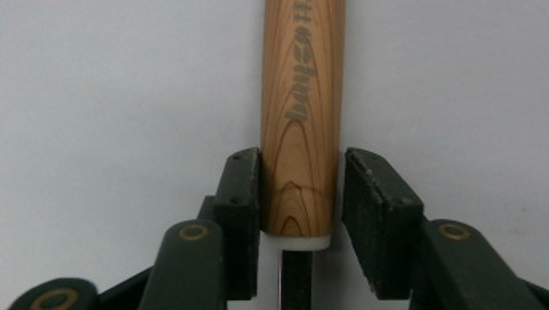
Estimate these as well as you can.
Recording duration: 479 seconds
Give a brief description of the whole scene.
A brown wood-grain handle with grey lettering lies on a plain, pale surface. Its lower end has a white collar with a narrow dark shaft coming out of it. Two dark gripper jaws are positioned on either side of the handle.
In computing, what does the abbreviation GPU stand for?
Graphics processing unit
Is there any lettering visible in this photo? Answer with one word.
Yes
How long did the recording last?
The recording lasted 479 seconds.
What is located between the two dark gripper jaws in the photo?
A wood-grain handle
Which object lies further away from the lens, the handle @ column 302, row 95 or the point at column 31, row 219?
The point at column 31, row 219.
